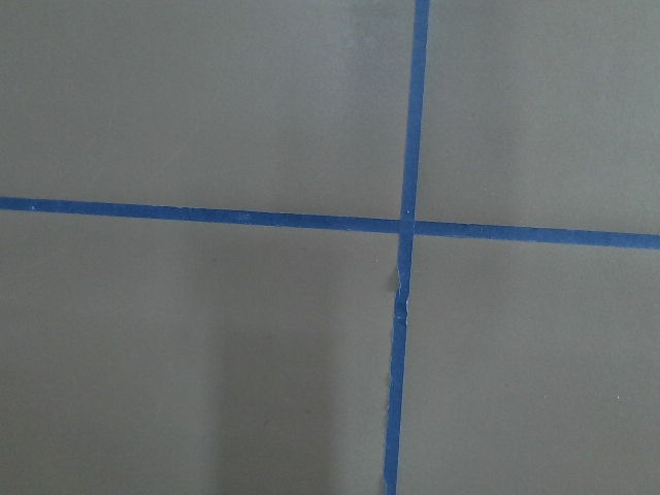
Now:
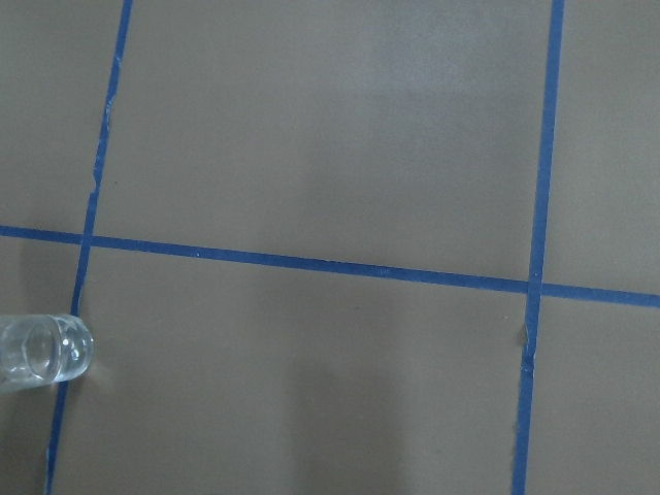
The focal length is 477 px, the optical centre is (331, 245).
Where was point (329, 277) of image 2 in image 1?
[182, 227]
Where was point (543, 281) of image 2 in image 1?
[416, 218]
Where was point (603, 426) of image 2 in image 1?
[481, 373]
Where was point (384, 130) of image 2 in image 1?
[238, 54]
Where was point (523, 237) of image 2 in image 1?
[394, 171]
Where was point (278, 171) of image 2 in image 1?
[120, 107]
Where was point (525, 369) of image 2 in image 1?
[398, 317]
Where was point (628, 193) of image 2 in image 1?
[506, 116]
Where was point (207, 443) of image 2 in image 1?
[56, 419]
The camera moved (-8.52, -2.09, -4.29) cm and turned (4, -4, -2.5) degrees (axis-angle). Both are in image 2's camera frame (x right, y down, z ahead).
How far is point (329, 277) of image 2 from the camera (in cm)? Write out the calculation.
Match in image 1: (182, 227)
Lens distortion: small
Without the rotation = (182, 227) rotated by (-4, 4, 2.5) degrees = (218, 255)
Parallax in x = 218 - 329 = -111 px
Pixels from centre = 218 - 331 = -113 px
Depth = (focal length * move right - pixels from centre * move ahead) / parallax = (477 * (-8.52) - (-113) * (-4.29)) / (-111) = (-4064.04 - 484.77) / (-111) = -4548.81 / (-111) = 41.0 cm
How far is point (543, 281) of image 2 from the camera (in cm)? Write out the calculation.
Match in image 1: (416, 218)
Lens distortion: small
Without the rotation = (416, 218) rotated by (-4, 4, 2.5) degrees = (451, 256)
Parallax in x = 451 - 543 = -92 px
Pixels from centre = 451 - 331 = 120 px
Depth = (focal length * move right - pixels from centre * move ahead) / parallax = (477 * (-8.52) - 120 * (-4.29)) / (-92) = (-4064.04 - (-514.8)) / (-92) = -3549.24 / (-92) = 38.6 cm
